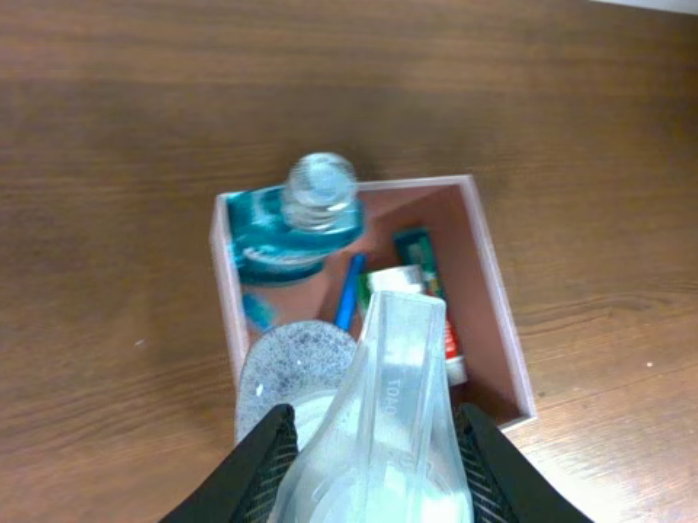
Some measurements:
Measured from the camera, the spot at pixel x=227, y=387 is 36cm away.
The spot at pixel x=484, y=424 has a depth from the camera of 8cm.
In this photo, of the spot at pixel x=204, y=118 and the spot at pixel x=628, y=160, the one closer to the camera is the spot at pixel x=204, y=118.
The estimated distance from the spot at pixel x=204, y=118 to the spot at pixel x=626, y=63 is 56cm.
